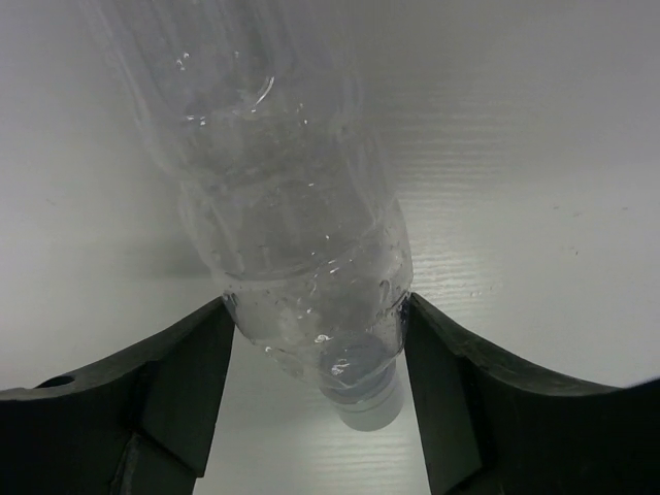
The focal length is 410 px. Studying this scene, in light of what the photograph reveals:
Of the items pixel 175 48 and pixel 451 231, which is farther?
pixel 451 231

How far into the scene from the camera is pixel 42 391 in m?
0.07

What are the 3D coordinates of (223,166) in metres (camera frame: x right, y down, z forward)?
(-0.039, -0.030, 0.147)

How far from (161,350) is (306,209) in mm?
69

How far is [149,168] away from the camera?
0.15 metres

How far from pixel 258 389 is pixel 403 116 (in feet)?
0.46

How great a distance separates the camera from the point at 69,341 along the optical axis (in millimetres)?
181

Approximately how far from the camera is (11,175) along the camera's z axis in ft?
0.50

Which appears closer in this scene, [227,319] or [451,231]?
[227,319]

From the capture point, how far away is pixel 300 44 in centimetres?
13.8

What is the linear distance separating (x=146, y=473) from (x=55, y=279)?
0.12m

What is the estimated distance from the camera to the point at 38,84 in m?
0.14

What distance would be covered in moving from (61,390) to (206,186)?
96mm

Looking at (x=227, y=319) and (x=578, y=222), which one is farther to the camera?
(x=578, y=222)

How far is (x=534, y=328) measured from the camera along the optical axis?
190mm

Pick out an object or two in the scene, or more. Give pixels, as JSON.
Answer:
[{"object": "clear unlabelled bottle", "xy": [278, 186]}]

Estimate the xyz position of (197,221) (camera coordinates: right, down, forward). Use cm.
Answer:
(-5.3, -1.2, 16.0)

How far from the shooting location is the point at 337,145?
14.8cm
